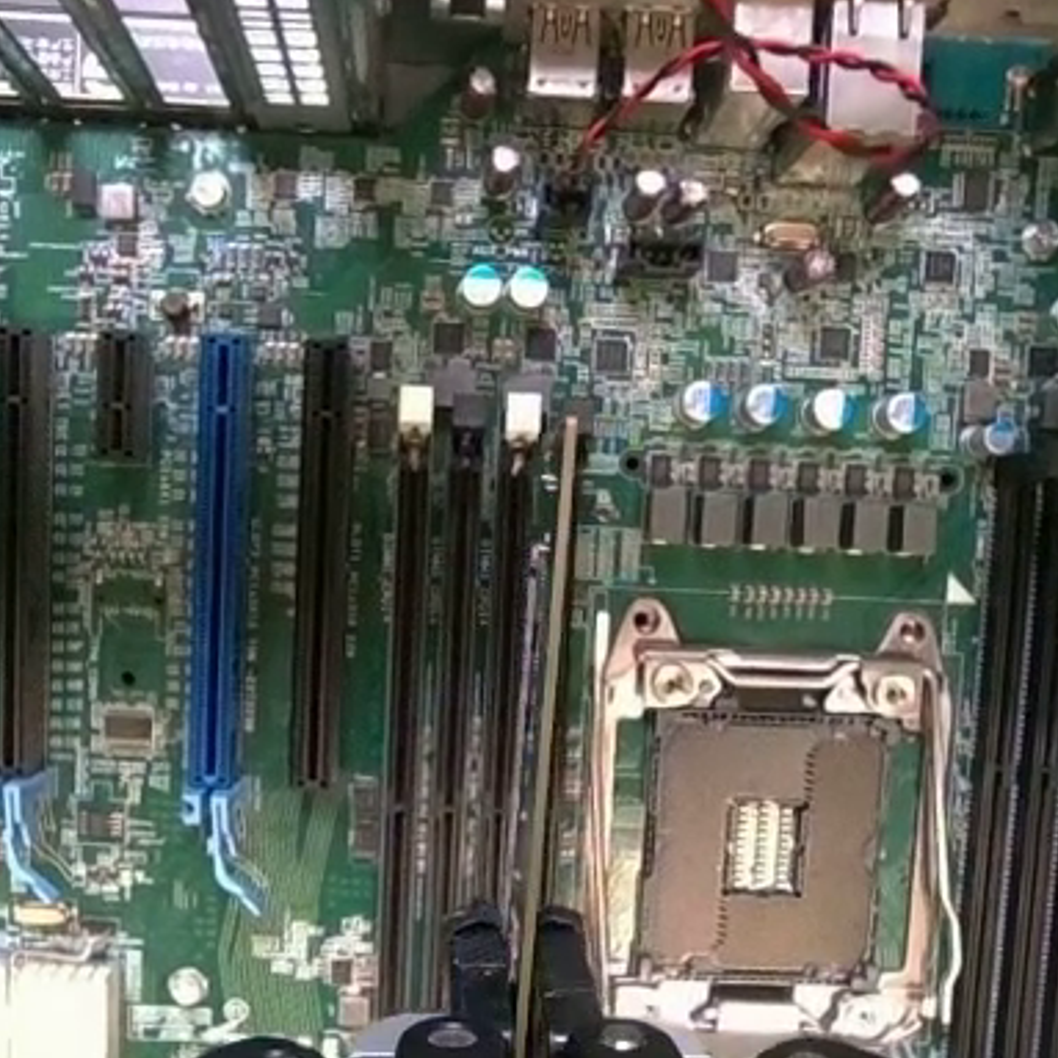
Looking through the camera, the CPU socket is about nine inches away.
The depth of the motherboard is nine inches.
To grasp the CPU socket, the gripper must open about three inches.
